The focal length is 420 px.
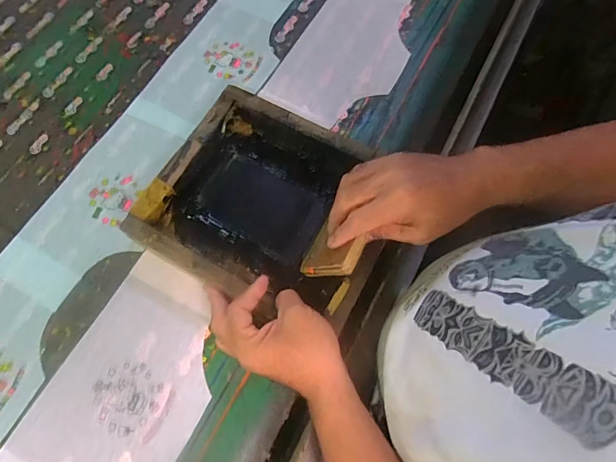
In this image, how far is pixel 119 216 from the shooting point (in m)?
0.54

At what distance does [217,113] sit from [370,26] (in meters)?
0.31

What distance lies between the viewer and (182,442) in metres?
0.44

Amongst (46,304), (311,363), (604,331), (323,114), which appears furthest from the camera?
(323,114)

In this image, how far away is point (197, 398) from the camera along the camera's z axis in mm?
454

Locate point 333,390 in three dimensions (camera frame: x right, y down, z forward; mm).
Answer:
(23, 148, 390)

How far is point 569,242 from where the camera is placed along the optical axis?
12.96 inches

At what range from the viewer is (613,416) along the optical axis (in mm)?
227

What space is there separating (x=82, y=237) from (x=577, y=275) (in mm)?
525

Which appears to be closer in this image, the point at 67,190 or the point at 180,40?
the point at 67,190

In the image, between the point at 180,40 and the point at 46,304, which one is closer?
the point at 46,304

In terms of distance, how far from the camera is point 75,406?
44.4cm

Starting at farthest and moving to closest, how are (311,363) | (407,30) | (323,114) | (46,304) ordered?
(407,30), (323,114), (46,304), (311,363)

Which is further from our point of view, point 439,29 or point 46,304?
point 439,29

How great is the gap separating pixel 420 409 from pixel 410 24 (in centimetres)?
60.1

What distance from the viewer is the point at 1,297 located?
0.48m

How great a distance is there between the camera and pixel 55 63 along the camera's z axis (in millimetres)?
634

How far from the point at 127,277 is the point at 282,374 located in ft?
0.78

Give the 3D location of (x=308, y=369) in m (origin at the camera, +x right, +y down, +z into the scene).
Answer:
(0.000, 0.130, 0.394)

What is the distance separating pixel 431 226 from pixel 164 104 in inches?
16.85

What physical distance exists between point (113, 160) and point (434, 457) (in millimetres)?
516

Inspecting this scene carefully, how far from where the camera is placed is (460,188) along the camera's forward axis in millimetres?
408

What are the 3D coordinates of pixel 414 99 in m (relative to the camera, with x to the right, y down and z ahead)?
(0.160, -0.199, 0.645)
